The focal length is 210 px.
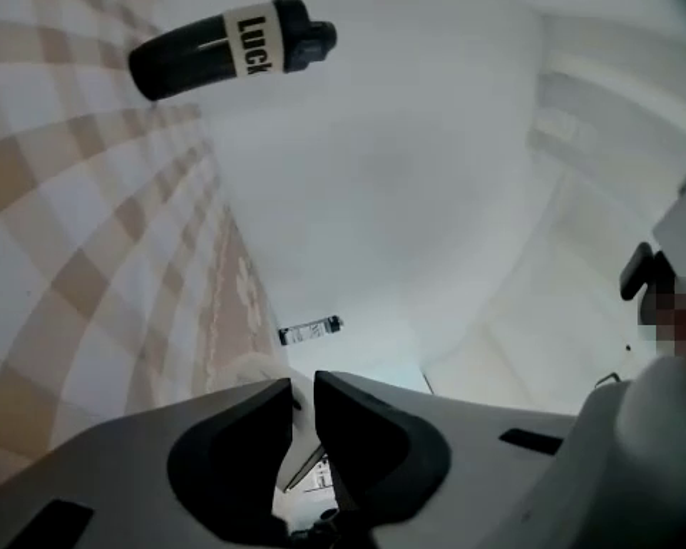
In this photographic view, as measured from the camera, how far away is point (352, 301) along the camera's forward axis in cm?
94.7

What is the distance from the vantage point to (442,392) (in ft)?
8.071

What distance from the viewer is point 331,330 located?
0.863 meters

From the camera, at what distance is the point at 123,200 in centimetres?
10.4

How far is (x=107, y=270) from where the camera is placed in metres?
0.084

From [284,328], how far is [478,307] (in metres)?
1.594

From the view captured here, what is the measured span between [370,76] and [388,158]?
0.700ft

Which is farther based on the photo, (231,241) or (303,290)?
(303,290)

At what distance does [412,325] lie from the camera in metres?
1.384

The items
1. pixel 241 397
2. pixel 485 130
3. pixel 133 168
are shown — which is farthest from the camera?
pixel 485 130

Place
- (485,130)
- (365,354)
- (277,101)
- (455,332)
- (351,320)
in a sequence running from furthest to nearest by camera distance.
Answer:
(455,332)
(365,354)
(351,320)
(485,130)
(277,101)

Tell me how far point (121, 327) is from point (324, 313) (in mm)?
858

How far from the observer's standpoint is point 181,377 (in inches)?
5.54

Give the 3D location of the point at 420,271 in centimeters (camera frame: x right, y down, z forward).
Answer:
(34.8, -1.2, 96.6)

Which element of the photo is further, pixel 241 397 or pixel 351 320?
pixel 351 320

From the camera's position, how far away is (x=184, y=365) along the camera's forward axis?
0.491ft

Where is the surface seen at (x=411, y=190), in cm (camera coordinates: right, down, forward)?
(21.7, -25.7, 63.8)

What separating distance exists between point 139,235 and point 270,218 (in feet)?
1.425

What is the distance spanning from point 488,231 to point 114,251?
1238 millimetres

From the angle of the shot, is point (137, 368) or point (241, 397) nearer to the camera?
point (241, 397)

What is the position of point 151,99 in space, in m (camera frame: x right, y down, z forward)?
(-0.202, -0.197, 0.136)

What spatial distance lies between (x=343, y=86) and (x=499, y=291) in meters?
1.890

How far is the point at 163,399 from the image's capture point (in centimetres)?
10.9
